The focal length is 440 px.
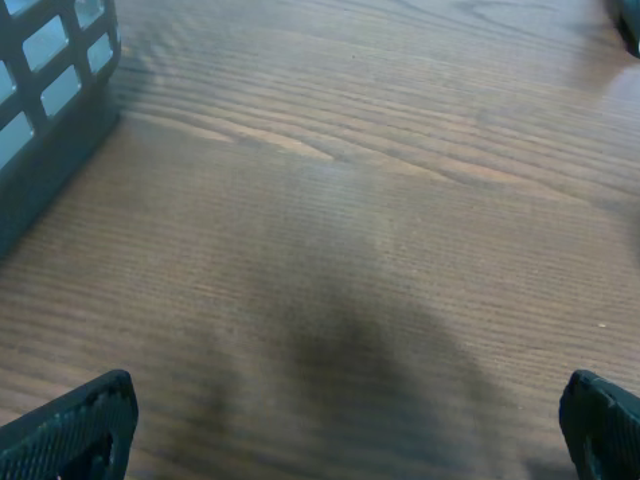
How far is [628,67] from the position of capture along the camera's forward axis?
36.0 centimetres

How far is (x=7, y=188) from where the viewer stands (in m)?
0.18

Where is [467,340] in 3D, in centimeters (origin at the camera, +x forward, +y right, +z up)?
(19.4, 6.7, -4.6)

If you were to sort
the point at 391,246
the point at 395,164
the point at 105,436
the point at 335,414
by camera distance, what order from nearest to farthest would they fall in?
the point at 105,436, the point at 335,414, the point at 391,246, the point at 395,164

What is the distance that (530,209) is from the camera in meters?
0.25

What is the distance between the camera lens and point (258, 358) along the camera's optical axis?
0.18m

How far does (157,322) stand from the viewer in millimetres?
189

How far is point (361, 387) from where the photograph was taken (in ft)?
0.58

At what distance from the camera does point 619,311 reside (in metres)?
0.21

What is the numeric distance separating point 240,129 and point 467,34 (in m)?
0.23

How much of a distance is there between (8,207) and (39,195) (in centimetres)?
2.1

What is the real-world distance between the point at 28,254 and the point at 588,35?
46.9 centimetres

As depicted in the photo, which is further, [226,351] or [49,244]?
[49,244]

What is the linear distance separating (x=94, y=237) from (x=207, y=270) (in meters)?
0.06

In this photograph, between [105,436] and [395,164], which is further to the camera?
[395,164]

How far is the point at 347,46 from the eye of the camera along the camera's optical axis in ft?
1.11

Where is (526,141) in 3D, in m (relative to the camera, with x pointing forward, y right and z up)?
(0.285, 0.139, 0.066)

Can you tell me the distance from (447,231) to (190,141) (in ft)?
0.51

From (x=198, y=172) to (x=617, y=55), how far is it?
0.38 m

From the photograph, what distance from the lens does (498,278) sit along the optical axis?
0.22m

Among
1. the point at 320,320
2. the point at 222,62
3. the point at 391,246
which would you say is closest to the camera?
the point at 320,320

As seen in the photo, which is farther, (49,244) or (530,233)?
(530,233)

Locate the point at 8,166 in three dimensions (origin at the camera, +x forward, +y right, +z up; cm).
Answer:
(17.9, -12.3, 2.9)
